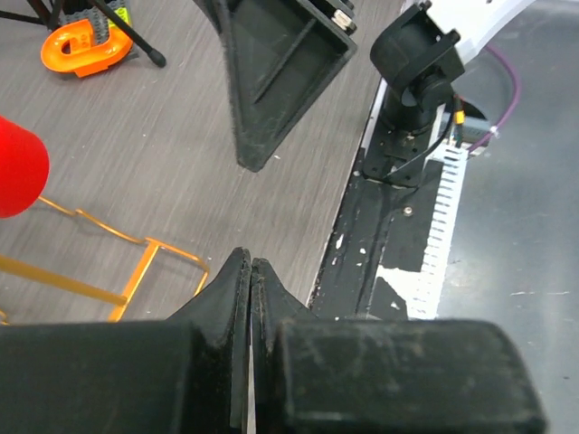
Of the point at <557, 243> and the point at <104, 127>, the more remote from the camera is the point at <104, 127>.
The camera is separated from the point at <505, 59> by 55.6 cm.
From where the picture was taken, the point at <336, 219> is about 48.8 cm away.
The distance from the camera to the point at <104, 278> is 46.8 cm.
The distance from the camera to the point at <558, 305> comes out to 43.1 cm.
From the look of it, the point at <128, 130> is 54.9 cm from the camera.
